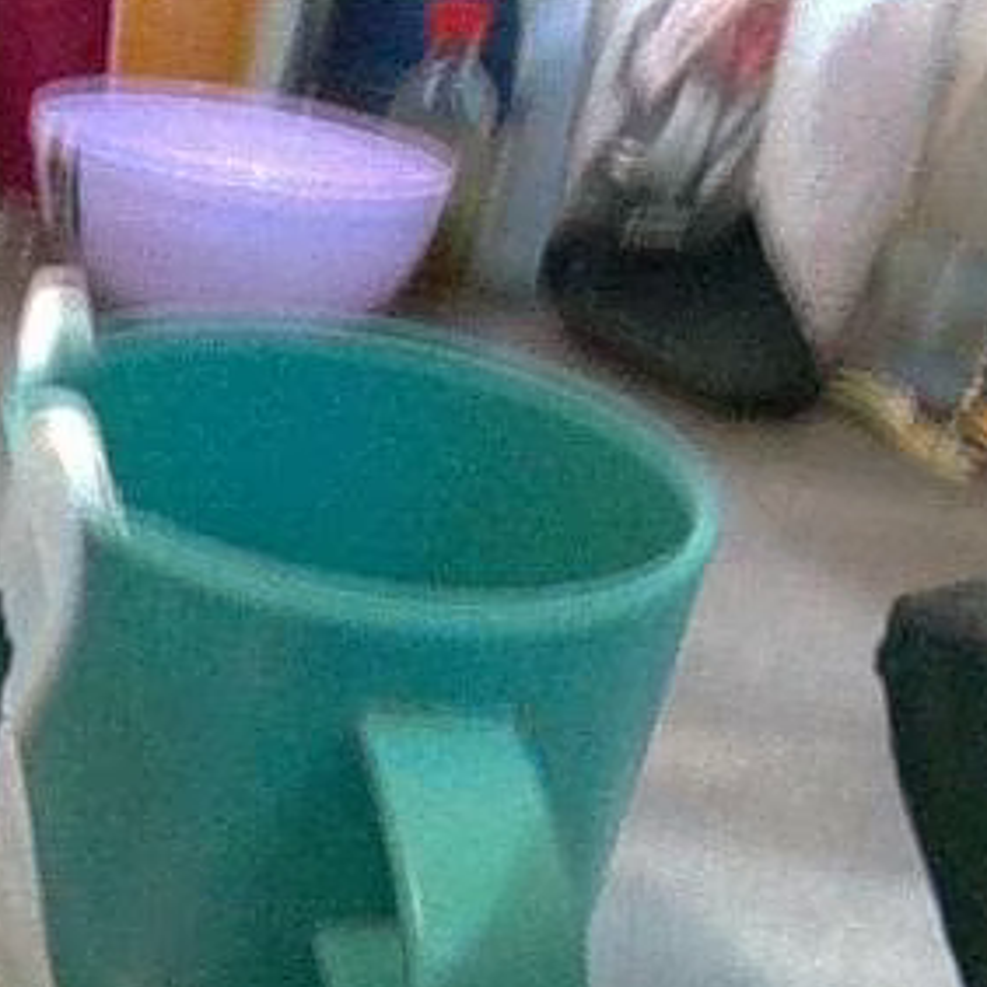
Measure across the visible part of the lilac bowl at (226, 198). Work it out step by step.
Real span ≈ 12.5 cm
Edges: (38, 188), (440, 211)
Span in the image = sqrt((440 - 38)^2 + (211 - 188)^2) = 403 px
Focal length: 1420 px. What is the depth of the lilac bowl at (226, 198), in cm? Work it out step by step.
Distance from the camera = focal length * real span / span in the image = 1420 * 12.5 / 403 = 44.0 cm
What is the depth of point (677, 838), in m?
0.258
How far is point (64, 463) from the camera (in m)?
0.131
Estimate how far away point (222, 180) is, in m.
0.411
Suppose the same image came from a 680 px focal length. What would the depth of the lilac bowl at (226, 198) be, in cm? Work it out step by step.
Distance from the camera = focal length * real span / span in the image = 680 * 12.5 / 403 = 21.1 cm
